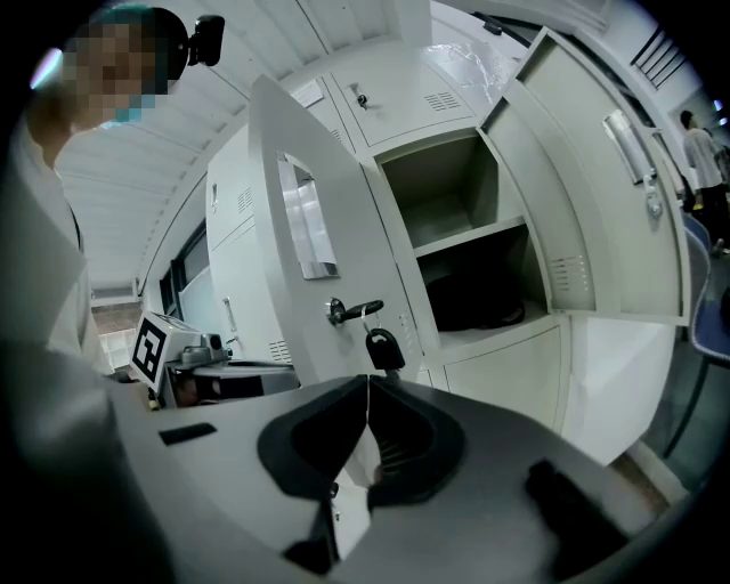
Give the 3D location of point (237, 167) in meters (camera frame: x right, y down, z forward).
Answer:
(-0.422, -0.414, 0.418)

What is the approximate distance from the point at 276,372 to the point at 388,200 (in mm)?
323

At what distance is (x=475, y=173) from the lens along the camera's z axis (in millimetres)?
408

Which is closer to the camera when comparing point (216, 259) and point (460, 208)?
point (216, 259)

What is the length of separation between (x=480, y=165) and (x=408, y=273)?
1.281ft

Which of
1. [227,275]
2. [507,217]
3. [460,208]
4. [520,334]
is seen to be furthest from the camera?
[460,208]

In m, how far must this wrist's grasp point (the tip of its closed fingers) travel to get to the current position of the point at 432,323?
0.234

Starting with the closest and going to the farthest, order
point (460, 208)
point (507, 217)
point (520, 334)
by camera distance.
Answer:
point (520, 334) → point (507, 217) → point (460, 208)

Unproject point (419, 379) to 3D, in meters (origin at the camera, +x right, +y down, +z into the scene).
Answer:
(0.106, 0.173, 0.312)

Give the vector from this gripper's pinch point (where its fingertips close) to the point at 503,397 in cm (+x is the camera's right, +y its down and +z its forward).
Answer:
(29.5, 16.7, 16.2)

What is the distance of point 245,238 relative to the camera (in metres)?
0.409

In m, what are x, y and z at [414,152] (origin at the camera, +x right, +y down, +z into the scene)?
(0.105, -0.299, 0.302)

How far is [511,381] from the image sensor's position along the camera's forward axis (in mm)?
262

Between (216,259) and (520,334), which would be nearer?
(520,334)

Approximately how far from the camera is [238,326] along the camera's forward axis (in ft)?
1.437

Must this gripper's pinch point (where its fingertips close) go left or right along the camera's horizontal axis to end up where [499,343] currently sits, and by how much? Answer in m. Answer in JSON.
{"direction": "right", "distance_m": 0.254}

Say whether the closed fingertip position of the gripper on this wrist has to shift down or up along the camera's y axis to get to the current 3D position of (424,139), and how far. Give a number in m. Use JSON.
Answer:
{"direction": "up", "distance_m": 0.362}

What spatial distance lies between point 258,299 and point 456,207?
0.760 meters

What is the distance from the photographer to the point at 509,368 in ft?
0.858

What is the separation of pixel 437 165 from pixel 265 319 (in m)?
0.608

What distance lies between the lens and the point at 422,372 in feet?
1.011

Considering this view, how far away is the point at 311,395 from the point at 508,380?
0.385 meters

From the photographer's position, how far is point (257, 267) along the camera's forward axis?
39.5cm

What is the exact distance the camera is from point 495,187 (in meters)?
0.334

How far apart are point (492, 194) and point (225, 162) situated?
890mm

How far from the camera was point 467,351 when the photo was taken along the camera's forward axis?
28.3cm

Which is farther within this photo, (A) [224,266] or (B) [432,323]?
(A) [224,266]
